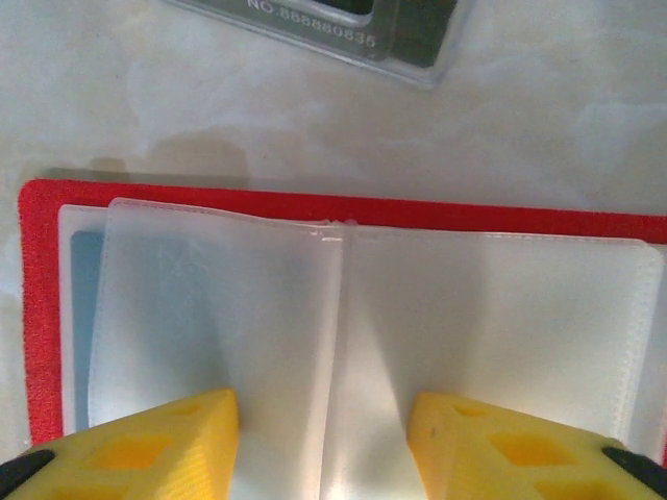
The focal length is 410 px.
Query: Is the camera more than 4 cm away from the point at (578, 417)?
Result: Yes.
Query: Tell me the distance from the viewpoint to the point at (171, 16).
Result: Roughly 9.1 cm.
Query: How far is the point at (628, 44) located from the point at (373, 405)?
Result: Roughly 9.0 cm.
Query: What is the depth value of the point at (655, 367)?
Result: Roughly 8.3 cm.
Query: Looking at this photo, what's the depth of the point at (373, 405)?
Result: Roughly 9.0 cm.
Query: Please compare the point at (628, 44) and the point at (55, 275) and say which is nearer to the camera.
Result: The point at (628, 44).
